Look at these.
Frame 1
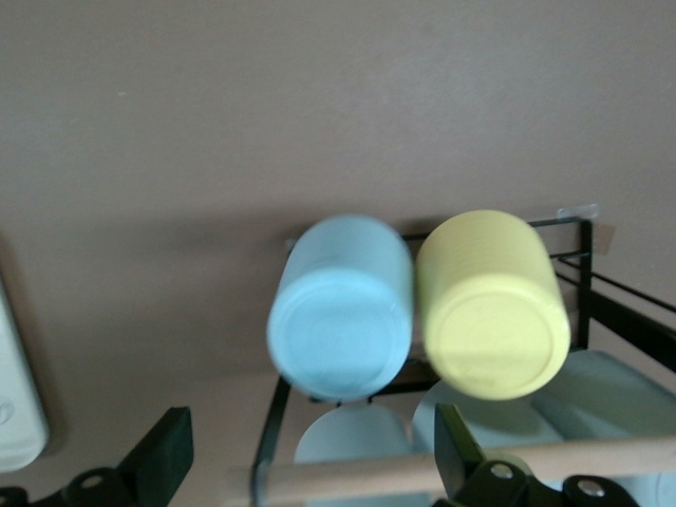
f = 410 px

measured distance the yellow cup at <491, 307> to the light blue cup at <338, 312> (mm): 60
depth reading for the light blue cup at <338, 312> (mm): 158
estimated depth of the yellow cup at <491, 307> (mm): 159
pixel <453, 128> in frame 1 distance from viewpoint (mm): 296
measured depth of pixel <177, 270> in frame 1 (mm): 321
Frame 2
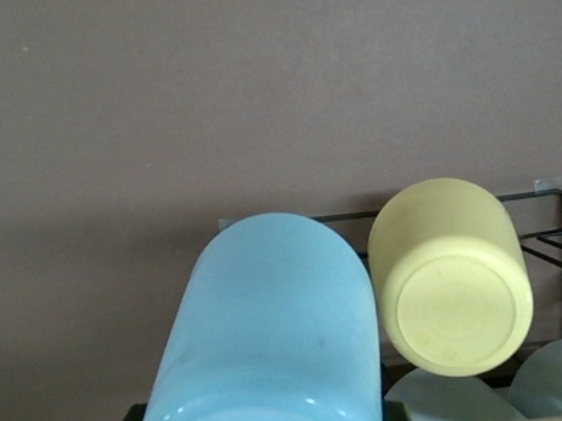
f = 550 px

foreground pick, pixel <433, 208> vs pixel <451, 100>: pixel <433, 208>
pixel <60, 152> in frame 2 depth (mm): 351
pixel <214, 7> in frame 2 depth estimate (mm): 339
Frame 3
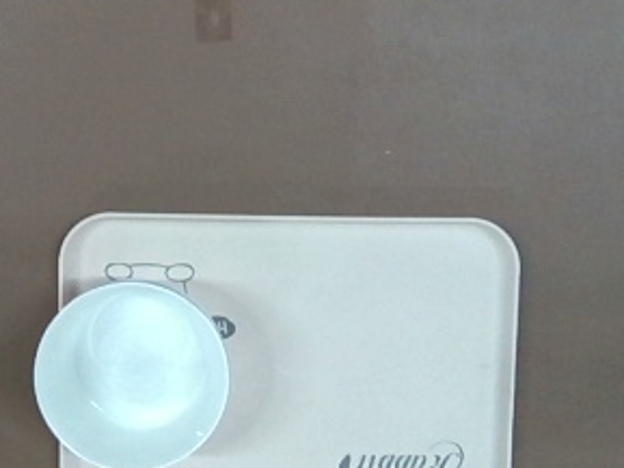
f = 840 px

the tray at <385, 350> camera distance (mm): 579
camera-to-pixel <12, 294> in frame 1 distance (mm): 325
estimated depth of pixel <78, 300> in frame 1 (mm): 327
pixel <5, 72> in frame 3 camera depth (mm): 527
